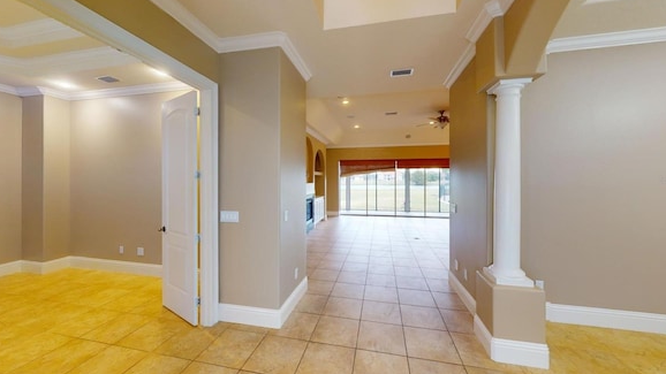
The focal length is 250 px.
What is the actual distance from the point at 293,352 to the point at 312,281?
1.55m

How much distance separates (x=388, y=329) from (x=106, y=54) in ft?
14.8

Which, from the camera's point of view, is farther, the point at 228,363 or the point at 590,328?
the point at 590,328

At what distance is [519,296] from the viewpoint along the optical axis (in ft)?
6.96

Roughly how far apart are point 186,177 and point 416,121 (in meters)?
6.85

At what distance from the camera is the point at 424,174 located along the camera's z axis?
1015cm

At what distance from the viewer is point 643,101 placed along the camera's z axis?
2453mm

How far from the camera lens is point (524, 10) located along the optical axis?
5.79 feet

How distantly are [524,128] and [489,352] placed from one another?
86.9 inches

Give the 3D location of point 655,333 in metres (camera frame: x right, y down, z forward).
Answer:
(3.12, 1.41, 2.51)

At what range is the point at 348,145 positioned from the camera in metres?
9.93

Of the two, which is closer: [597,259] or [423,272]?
[597,259]

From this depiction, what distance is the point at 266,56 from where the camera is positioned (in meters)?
2.48

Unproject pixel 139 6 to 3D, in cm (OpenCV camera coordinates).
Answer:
(-141, -132, 173)

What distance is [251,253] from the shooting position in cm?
260

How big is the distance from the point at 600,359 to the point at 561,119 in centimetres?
220

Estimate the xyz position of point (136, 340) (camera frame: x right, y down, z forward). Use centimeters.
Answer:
(-189, 147, 238)

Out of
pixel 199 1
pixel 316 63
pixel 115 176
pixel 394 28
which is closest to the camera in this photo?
pixel 199 1

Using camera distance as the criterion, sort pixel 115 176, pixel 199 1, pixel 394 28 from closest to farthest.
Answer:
1. pixel 199 1
2. pixel 394 28
3. pixel 115 176

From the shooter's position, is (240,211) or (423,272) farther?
(423,272)

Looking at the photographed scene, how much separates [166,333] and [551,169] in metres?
4.28

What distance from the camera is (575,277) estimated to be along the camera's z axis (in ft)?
8.67

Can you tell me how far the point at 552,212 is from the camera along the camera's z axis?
2643 millimetres
